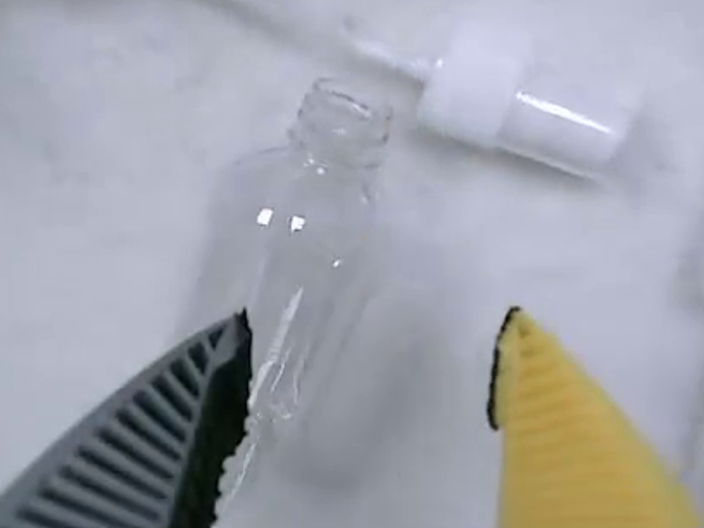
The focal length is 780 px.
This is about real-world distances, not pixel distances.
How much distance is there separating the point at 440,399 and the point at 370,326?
0.087 ft

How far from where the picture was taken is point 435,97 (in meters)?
0.166

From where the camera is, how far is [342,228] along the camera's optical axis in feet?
0.639

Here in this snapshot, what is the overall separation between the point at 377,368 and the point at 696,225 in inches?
3.37

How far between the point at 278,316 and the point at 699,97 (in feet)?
0.378

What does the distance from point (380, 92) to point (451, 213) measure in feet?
0.107

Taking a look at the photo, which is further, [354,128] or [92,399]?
[92,399]

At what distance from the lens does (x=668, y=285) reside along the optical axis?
0.174 metres

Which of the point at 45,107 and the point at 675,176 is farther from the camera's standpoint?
the point at 45,107

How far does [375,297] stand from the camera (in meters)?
0.200

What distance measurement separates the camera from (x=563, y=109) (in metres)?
0.165

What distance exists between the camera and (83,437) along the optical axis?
0.320ft

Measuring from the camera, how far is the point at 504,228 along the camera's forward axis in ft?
0.594

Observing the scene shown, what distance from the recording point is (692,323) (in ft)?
0.579

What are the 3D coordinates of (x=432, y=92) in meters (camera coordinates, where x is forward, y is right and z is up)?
(0.166, 0.017, 0.037)

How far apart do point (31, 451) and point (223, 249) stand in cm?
12.0

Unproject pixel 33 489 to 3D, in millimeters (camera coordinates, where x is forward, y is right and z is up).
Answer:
(89, -37, -26)

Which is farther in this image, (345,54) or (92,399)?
(92,399)

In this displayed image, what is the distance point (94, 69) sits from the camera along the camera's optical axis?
0.199 m

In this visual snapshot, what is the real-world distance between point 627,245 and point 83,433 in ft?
0.404

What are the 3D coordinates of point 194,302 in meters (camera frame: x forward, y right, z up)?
(0.220, -0.045, -0.011)
